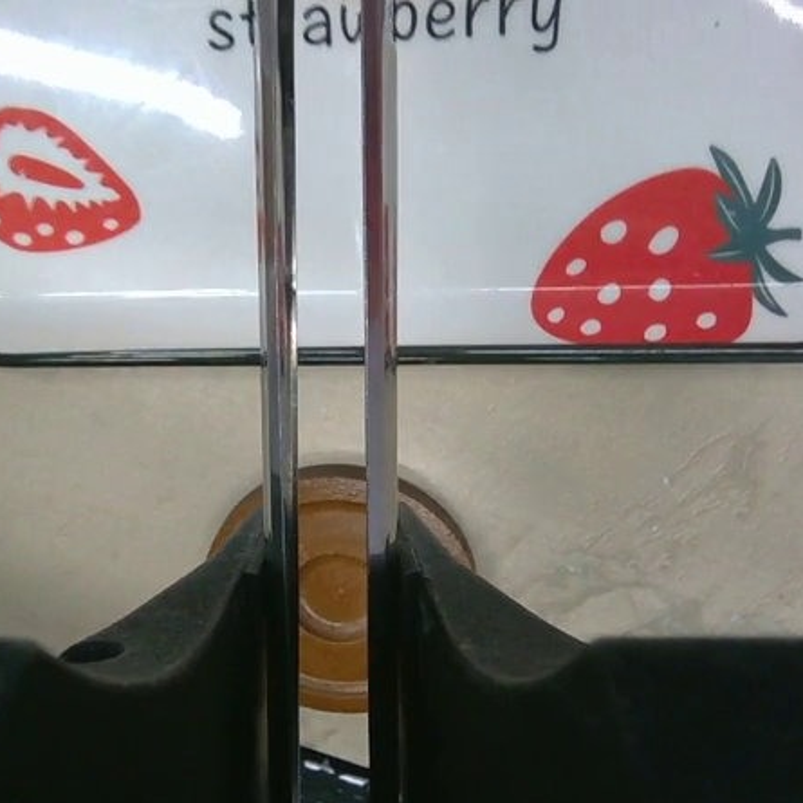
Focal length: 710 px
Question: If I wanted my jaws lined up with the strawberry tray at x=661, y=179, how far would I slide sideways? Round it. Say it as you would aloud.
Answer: right by four inches

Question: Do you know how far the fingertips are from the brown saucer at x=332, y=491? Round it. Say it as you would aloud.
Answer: four inches

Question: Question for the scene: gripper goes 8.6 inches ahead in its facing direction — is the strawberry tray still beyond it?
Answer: no

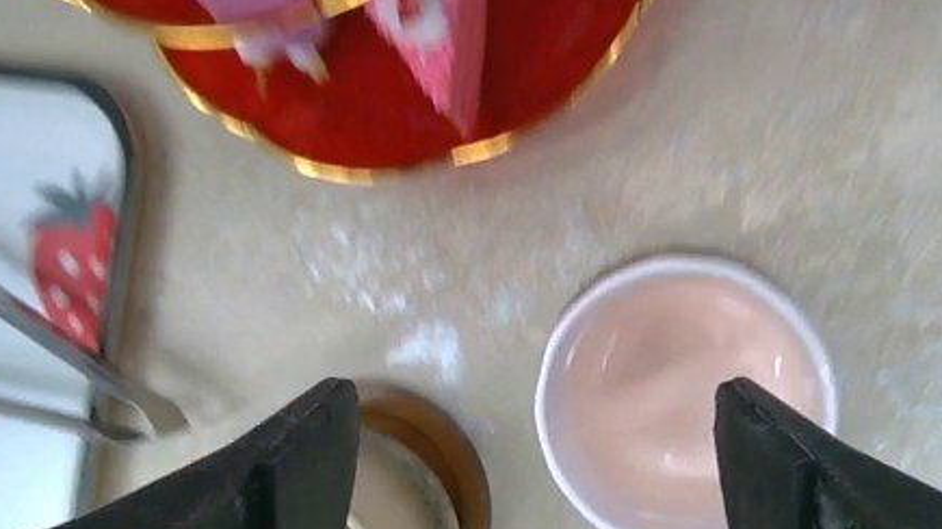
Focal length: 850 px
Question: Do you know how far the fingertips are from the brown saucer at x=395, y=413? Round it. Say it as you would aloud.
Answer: nine inches

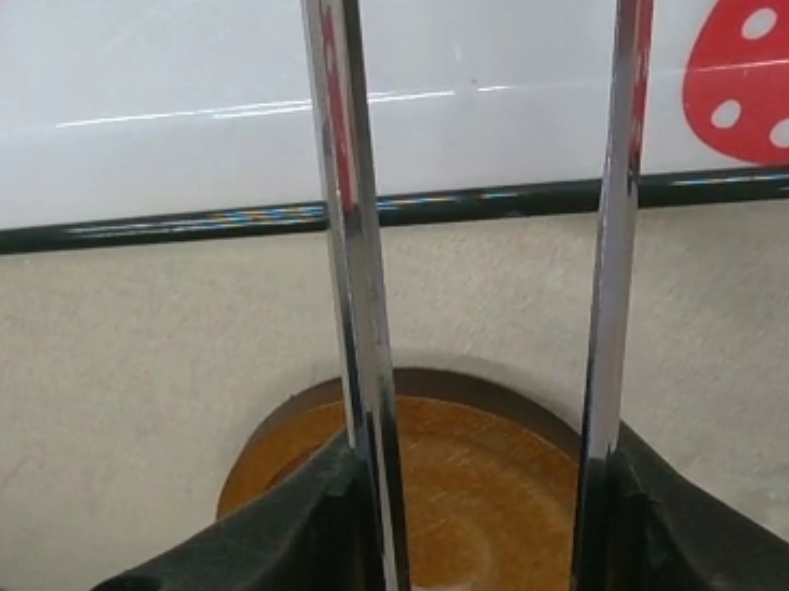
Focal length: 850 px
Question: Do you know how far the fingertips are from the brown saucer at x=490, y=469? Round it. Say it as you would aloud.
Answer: two inches

